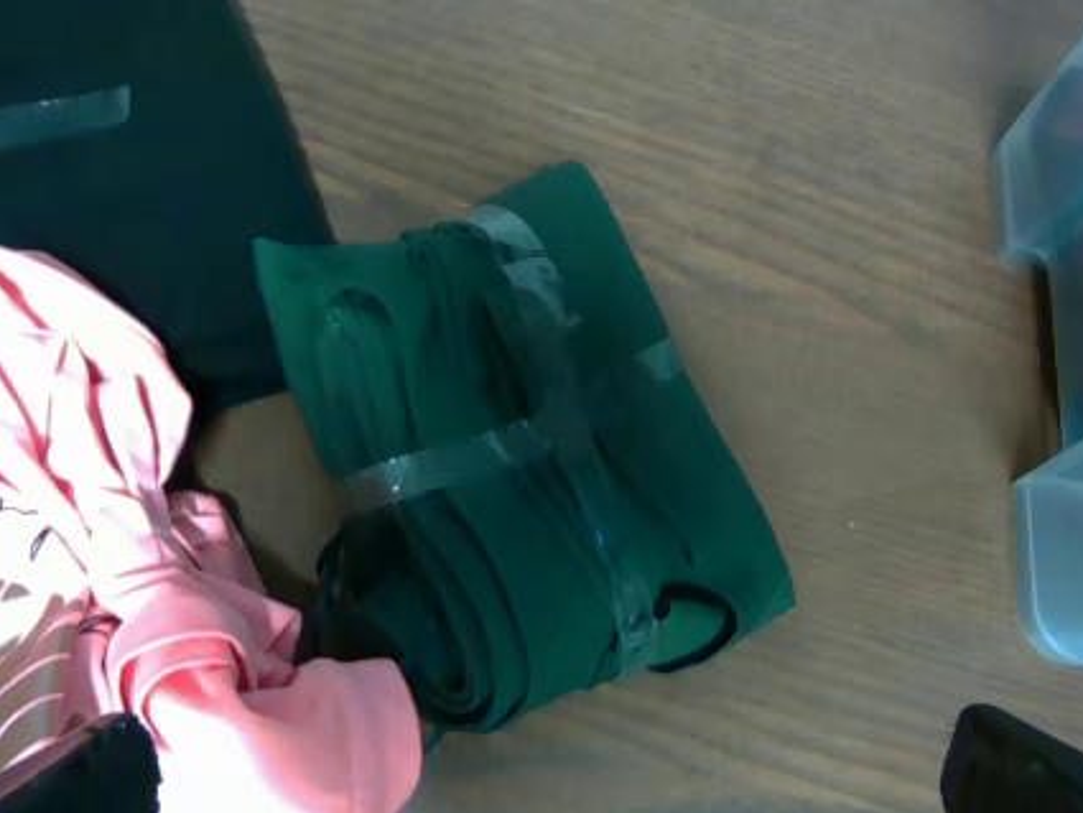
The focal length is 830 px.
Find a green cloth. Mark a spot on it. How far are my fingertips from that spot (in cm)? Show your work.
Where the fingertips would meet: pixel (524, 752), depth ~ 9.5 cm
Green cloth: pixel (490, 574), depth ~ 23.3 cm
Forward = object depth - fingertip depth = 23.3 - 9.5 = 13.8 cm
Right of the fingertips ~ -1.1 cm
Down from the fingertips ~ -0.2 cm
Total distance = sqrt(forward**2 + right**2 + down**2) = sqrt(13.8**2 + (-1.1)**2 + (-0.2)**2) = 13.8 cm
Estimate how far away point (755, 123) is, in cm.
35.8
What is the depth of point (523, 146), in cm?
33.7
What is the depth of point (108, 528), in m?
0.23
